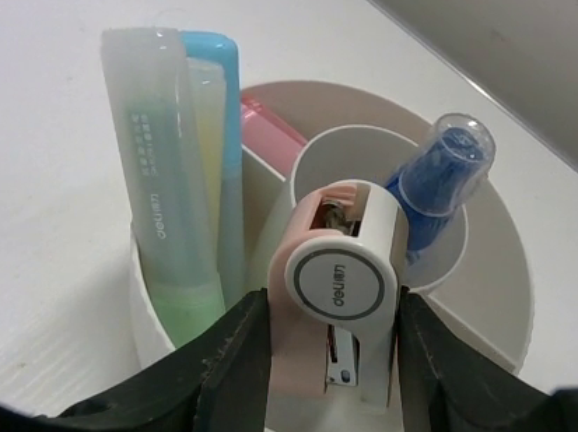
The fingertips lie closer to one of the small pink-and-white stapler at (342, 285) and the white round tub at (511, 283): the small pink-and-white stapler.
